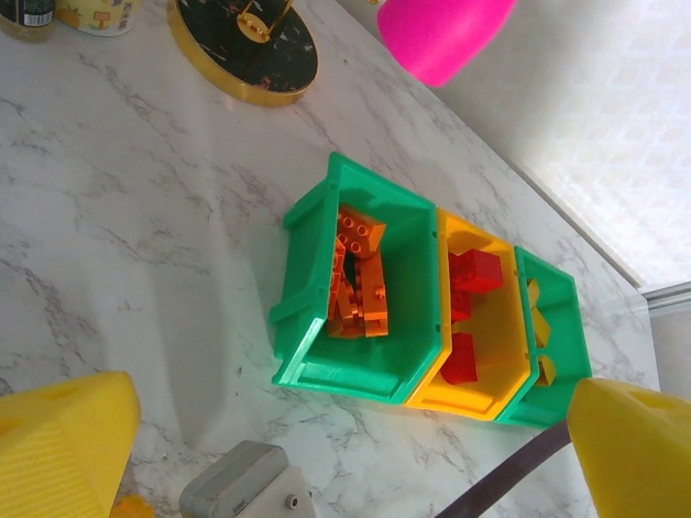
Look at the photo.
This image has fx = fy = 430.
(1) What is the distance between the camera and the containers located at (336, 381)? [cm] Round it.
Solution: about 33 centimeters
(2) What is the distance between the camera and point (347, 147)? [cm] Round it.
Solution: about 48 centimeters
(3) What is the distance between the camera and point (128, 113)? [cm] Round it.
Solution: about 34 centimeters
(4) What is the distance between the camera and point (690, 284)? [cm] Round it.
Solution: about 85 centimeters
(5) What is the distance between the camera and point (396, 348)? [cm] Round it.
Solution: about 38 centimeters
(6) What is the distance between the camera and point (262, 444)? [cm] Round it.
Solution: about 19 centimeters
